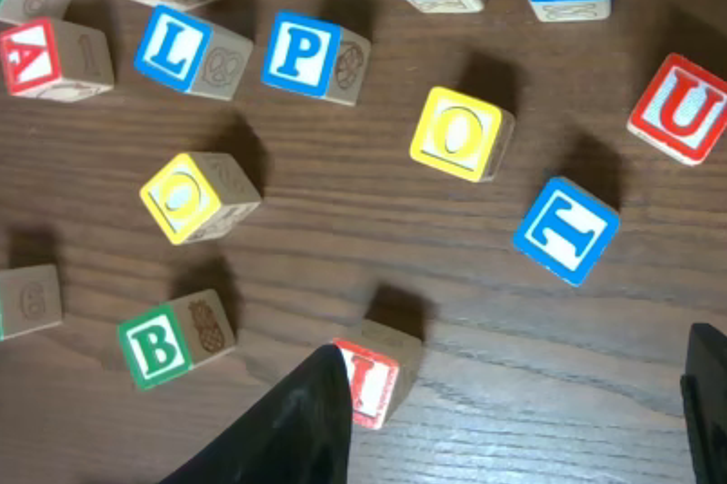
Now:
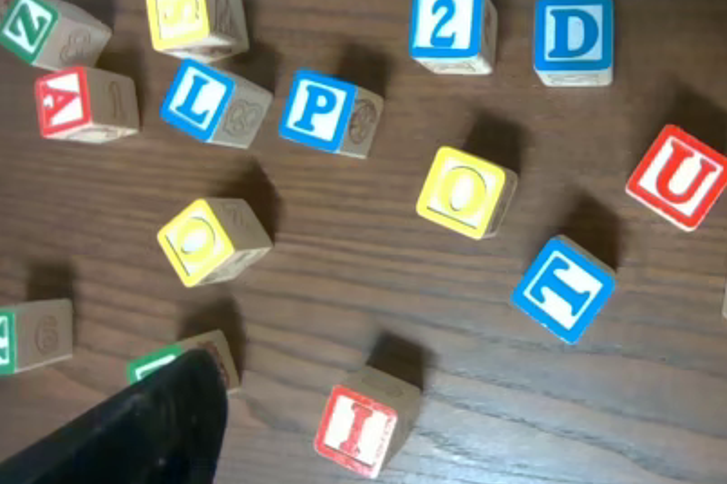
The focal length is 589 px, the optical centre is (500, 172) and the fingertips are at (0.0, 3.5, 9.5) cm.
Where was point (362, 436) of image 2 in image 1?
[363, 389]
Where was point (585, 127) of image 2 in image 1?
[583, 63]
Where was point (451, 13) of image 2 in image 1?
out of view
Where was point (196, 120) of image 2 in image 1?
[172, 70]
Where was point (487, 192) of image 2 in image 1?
[483, 132]
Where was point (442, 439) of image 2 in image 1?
[445, 389]
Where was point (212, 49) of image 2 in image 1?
out of view
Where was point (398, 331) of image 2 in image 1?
[396, 282]
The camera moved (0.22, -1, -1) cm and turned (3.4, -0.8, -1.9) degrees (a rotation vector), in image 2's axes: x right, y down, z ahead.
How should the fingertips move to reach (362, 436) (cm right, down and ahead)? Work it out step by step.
Same point in image 1: (363, 389)
Lens distortion: small, but the parallax is too slight for a reliable depth
Depth by eye ≈ 23.4 cm
Right of the camera ≈ -5.6 cm
Down from the camera ≈ 10.6 cm
Offset = (right, down, depth) - fingertips = (-5.6, 10.6, 23.4) - (0.0, 3.5, 9.5) = (-5.6, 7.1, 13.9) cm
Between the fingers? no
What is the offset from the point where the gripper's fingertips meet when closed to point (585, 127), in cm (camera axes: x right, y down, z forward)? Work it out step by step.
Same point in image 1: (583, 63)
Lens distortion: small
Corrected for the turn = (583, 63) rotated by (-3.4, 0.8, 1.9) degrees = (594, 102)
Parallax in y = 102 - 127 = -25 px
Pixels from centre = 102 - 172 = -70 px
Depth = (focal length × move down - pixels from centre × move ahead) / parallax = (589 × (-1) - (-70) × (-1)) / (-25) = (-589 - 70) / (-25) = -659 / (-25) = 26.4 cm
Right of the camera = (x - centre x) × depth / focal length = (585 - 500) × 26.4 / 589 = 3.8 cm
Down from the camera = (y - centre y) × depth / focal length = (127 - 172) × 26.4 / 589 = -2.0 cm
Offset = (right, down, depth) - fingertips = (3.8, -2.0, 26.4) - (0.0, 3.5, 9.5) = (3.8, -5.5, 16.9) cm
Between the fingers? no
